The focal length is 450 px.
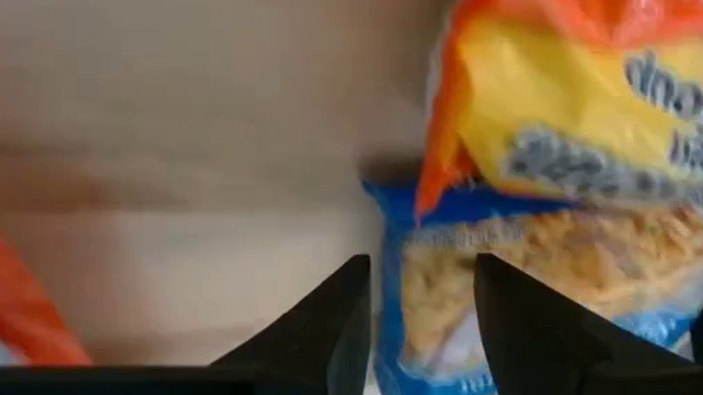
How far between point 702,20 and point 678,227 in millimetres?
65

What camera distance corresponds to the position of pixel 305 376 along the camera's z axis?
5.2cm

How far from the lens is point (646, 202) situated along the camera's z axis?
11.1cm

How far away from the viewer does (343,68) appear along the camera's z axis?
0.094 meters

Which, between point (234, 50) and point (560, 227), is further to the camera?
point (560, 227)

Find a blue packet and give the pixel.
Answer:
(542, 274)

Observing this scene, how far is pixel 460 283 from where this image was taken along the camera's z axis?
0.116 meters

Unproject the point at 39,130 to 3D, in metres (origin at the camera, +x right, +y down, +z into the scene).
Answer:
(-0.054, -0.012, 0.082)

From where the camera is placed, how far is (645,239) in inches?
4.72

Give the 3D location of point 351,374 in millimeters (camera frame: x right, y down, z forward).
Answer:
(0, 30, 76)

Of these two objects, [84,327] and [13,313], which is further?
[84,327]

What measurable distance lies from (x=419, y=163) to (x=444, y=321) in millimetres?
43

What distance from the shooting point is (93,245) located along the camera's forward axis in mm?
100

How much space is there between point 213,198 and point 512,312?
0.067 m

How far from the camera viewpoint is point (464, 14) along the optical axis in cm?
7.3

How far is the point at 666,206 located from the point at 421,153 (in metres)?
0.068

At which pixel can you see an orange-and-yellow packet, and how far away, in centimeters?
[611, 66], 7.9 centimeters

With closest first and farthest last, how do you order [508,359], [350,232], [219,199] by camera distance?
[508,359] → [219,199] → [350,232]

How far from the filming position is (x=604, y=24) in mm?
75
